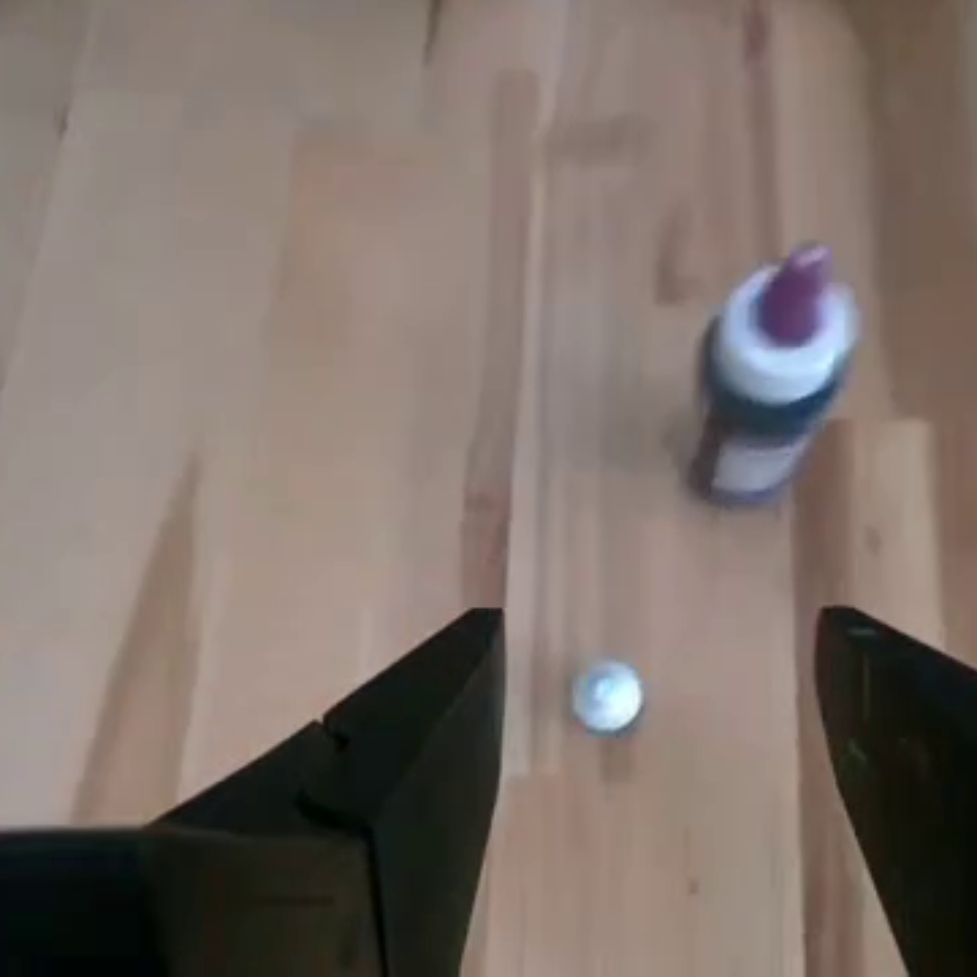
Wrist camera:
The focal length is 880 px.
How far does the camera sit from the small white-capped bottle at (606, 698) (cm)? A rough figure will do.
23 cm
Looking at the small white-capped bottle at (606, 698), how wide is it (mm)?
19 mm
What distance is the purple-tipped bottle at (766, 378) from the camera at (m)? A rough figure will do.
0.19 m
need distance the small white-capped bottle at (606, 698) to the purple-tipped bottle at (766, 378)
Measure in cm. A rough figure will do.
9 cm
